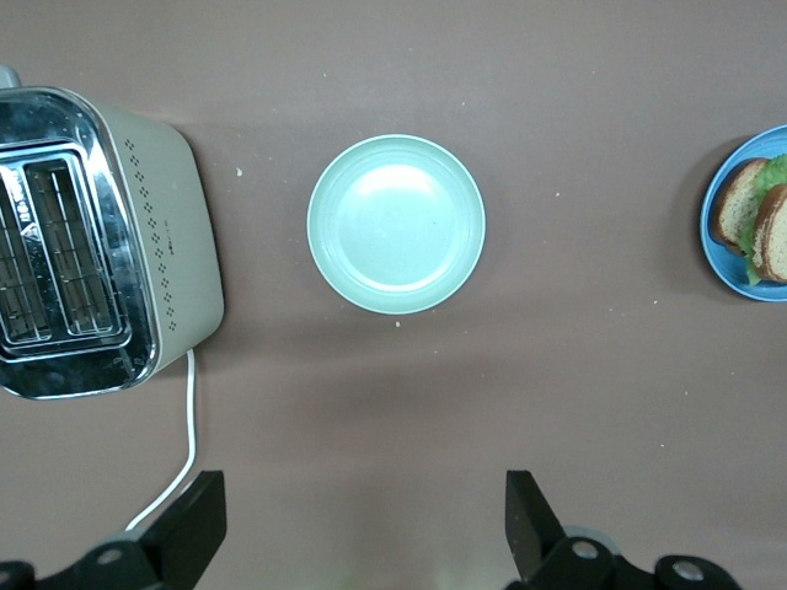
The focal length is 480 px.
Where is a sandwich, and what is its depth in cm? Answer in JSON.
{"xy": [761, 228], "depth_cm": 48.4}
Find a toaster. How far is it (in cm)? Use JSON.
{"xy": [87, 240], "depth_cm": 37.6}
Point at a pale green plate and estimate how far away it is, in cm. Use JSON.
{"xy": [396, 224], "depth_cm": 54.5}
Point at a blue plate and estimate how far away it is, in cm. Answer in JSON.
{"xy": [735, 279], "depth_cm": 55.5}
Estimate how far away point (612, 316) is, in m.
0.576
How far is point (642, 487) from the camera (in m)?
0.621
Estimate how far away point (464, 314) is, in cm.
57.5
